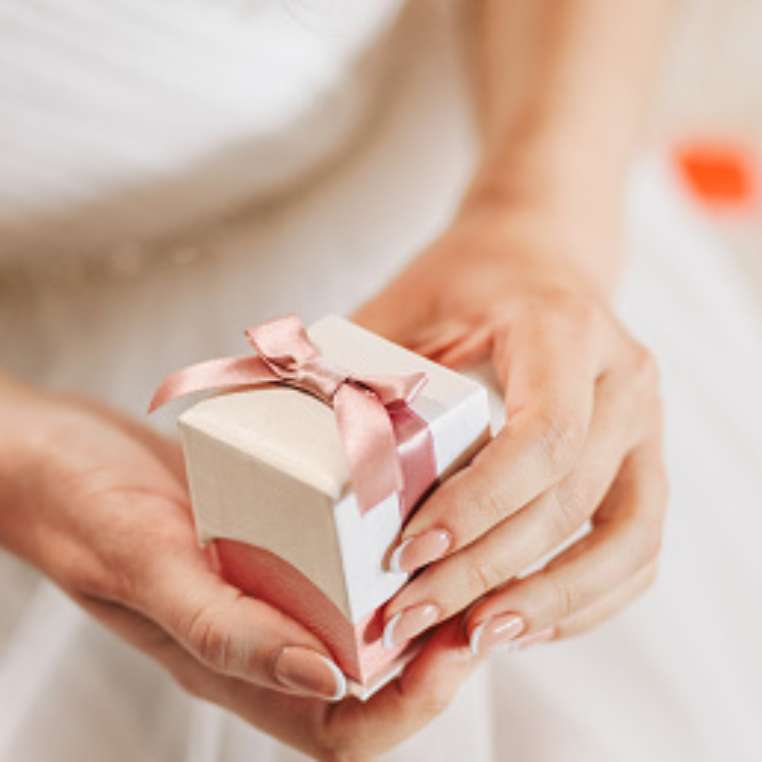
the small gift box at pixel x=323, y=474 z-depth: 0.449 meters.
the pink satin ribbon at pixel x=347, y=397 / the small gift box at pixel x=323, y=474 distance: 0.020 meters.
range to the pink satin ribbon: 0.458 meters.
